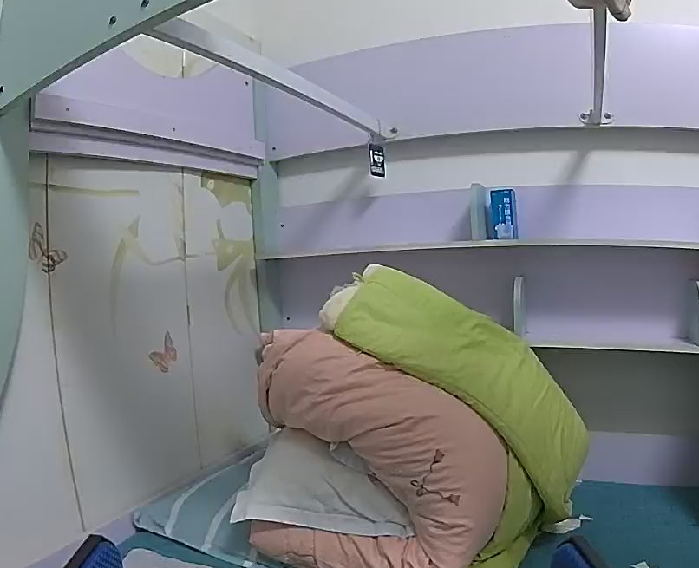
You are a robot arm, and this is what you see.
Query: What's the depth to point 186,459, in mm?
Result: 1209 mm
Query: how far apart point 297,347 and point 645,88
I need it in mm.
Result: 1056 mm
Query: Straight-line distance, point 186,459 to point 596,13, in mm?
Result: 1248 mm
